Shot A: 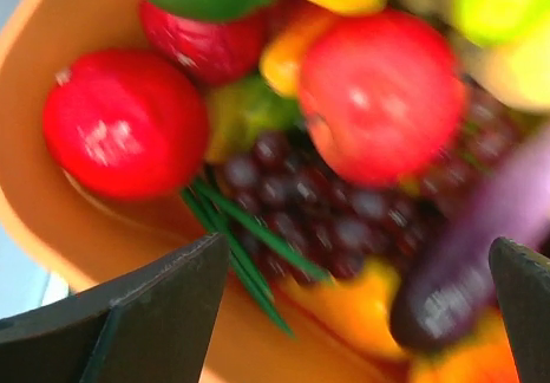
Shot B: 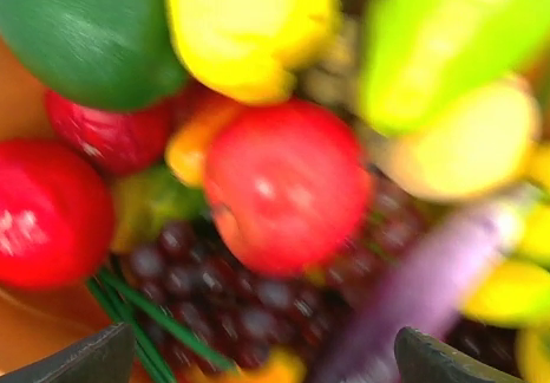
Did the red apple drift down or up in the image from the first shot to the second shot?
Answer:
down
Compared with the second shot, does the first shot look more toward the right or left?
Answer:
left
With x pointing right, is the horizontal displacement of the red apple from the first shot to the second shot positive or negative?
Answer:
negative
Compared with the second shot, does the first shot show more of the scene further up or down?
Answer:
down
